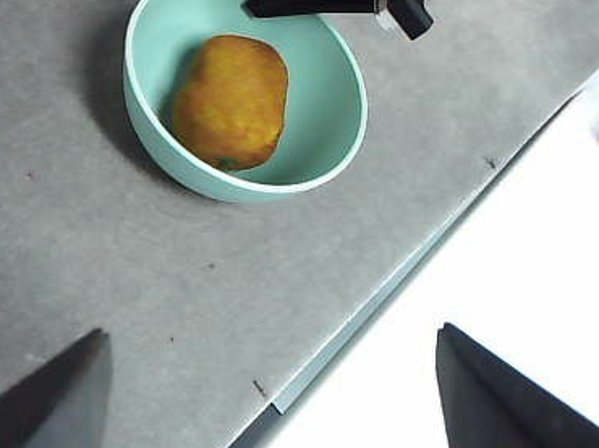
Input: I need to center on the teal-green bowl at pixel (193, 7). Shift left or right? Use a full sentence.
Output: For alignment with the teal-green bowl at pixel (193, 7), the direction of travel is left.
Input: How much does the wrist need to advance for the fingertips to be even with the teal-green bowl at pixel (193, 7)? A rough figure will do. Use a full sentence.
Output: Ignoring sideways offset, the teal-green bowl at pixel (193, 7) is ahead of the fingertips along the gripper's pointing direction by 27 centimetres.
